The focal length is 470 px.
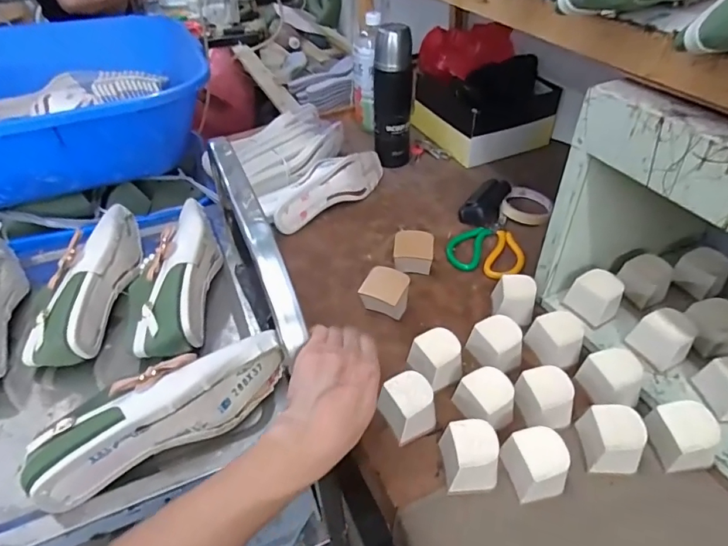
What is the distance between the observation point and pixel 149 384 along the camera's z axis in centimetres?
41.6

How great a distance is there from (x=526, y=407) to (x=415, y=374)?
4.67 inches

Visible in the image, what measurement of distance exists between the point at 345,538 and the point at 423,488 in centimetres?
51.5

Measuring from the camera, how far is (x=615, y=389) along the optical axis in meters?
0.481

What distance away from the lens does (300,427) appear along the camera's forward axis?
1.216 ft

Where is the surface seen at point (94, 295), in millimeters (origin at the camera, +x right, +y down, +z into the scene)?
(-312, 26, 546)

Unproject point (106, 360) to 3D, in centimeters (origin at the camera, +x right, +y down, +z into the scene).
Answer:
(-30.2, 10.3, 55.4)

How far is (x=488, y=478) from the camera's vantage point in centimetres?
43.3

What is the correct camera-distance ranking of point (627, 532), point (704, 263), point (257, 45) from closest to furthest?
point (627, 532), point (704, 263), point (257, 45)

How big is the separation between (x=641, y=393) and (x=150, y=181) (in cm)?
83.0

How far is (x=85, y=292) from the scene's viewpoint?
53.7cm

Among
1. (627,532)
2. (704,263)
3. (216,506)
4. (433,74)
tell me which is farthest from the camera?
(433,74)

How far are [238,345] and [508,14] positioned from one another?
49.0cm

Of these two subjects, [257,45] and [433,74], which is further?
[257,45]

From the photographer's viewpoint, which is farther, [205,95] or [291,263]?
[205,95]

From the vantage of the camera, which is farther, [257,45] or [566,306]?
[257,45]

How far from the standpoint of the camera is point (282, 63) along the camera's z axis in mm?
1316

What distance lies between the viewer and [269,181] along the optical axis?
2.588 ft

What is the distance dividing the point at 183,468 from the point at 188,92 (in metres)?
0.568

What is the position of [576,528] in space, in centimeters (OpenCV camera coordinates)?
(18.9, 22.7, 42.0)

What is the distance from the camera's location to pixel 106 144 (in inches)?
28.45

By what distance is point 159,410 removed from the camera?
0.398 m

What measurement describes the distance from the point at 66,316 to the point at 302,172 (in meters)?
0.429
